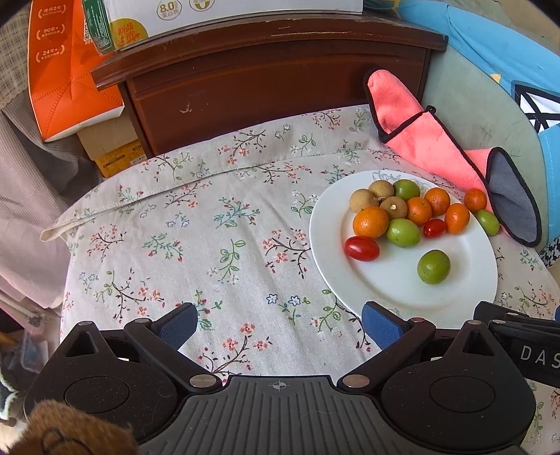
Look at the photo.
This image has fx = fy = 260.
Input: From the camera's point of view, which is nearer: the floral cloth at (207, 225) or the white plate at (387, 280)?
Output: The white plate
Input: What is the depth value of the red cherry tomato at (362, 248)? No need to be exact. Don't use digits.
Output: Eight inches
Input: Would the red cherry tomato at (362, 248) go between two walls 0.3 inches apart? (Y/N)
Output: N
